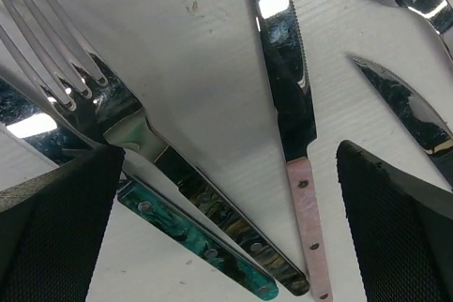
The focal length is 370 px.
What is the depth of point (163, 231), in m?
0.17
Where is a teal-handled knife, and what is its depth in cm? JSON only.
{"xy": [197, 239], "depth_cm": 18.0}
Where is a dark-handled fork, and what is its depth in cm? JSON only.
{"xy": [89, 91], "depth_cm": 14.0}
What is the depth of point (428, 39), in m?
0.17
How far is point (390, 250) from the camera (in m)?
0.09
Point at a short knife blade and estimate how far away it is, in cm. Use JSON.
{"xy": [413, 114], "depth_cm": 18.0}
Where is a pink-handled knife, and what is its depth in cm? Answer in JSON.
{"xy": [281, 63], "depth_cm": 15.3}
